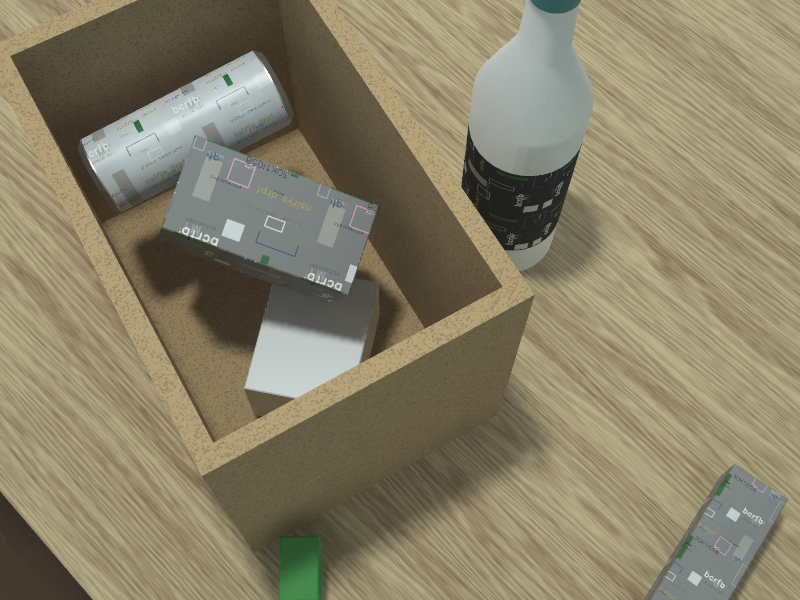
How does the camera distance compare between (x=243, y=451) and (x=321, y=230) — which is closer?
(x=243, y=451)

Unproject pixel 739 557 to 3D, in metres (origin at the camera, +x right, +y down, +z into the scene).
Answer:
(0.224, 0.170, 0.705)

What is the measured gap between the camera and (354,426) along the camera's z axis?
23.91 inches

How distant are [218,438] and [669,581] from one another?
32.6 centimetres

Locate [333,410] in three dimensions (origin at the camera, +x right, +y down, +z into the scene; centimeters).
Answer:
(-3.5, 5.8, 56.1)

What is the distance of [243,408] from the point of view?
2.550 feet

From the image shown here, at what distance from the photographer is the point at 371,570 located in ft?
2.41

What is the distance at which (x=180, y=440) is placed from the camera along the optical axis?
0.77 m

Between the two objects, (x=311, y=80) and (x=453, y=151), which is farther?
(x=453, y=151)

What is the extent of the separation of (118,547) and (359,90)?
35.7 centimetres

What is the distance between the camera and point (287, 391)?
0.72m

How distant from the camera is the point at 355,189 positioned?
790 millimetres

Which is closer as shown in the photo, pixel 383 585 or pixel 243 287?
pixel 383 585

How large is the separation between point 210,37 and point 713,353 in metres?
0.43

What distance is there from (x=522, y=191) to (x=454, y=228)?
0.372 ft

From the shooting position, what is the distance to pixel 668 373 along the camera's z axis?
793mm

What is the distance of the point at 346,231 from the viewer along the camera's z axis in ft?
2.20
